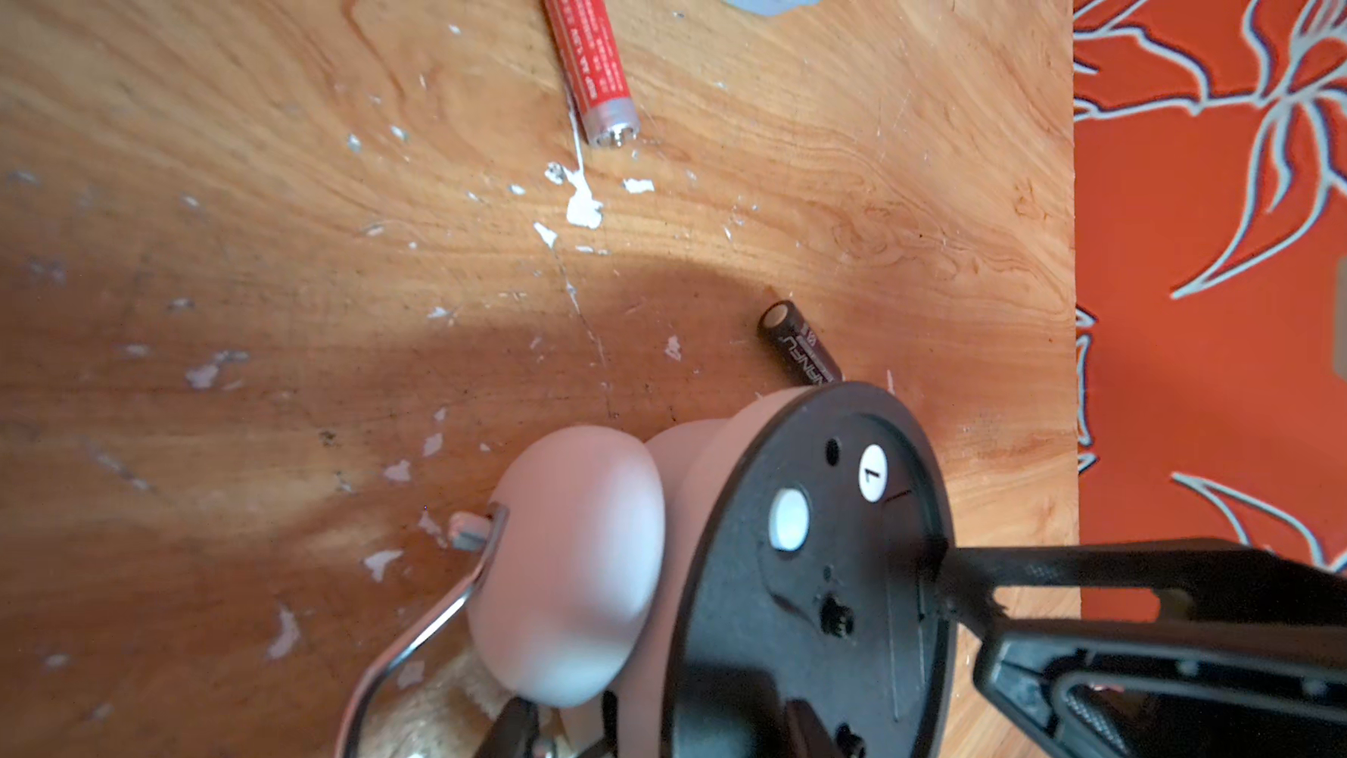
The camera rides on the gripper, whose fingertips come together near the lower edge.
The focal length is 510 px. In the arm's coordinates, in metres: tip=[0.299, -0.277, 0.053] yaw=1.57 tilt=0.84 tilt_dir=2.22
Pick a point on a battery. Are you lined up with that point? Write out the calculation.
Battery: at (598, 45)
Going straight down, the gripper lands at: (675, 728)
Error right in the image ~ 0.001 m
Error up in the image ~ 0.135 m
Image right, in the arm's axes = (cos(yaw), sin(yaw)) = (cos(1.57), sin(1.57)) = (0.001, 1.000)
Image up, in the arm's axes = (-sin(yaw), cos(yaw)) = (-1.000, 0.001)
Move = error right * image right + error up * image up = 0.001 * (0.001, 1.000) + 0.135 * (-1.000, 0.001) = (-0.135, 0.001) m
New position = tip + move = (0.299, -0.277) + (-0.135, 0.001) = (0.164, -0.276) m
Distance to move = sqrt((-0.135)**2 + 0.001**2) = 0.135 m
Lined up (within 0.02 m)? 0.135 >= 0.02, so no
